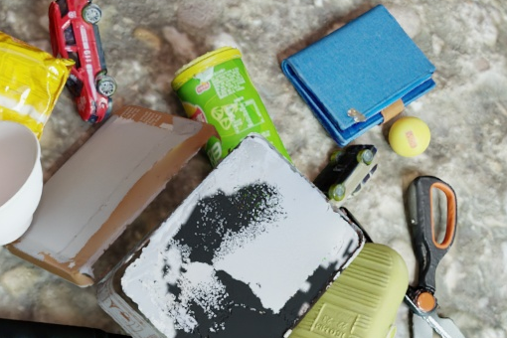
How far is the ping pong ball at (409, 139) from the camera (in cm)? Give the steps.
Opposite edges: (386, 136), (430, 136)
Real size ≈ 4.4 cm
Apparent size = 430 − 386 = 44 px
Focal length ≈ 910 px
Distance = focal length × real size ÷ apparent size = 910 × 4.4 ÷ 44 = 91.0 cm
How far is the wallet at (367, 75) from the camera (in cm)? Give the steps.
Opposite edges: (310, 108), (409, 36)
Real size ≈ 12.2 cm
Apparent size = √((409 − 310)² + (108 − 36)²) = 122 px
Distance = focal length × real size ÷ apparent size = 910 × 12.2 ÷ 122 = 91.0 cm
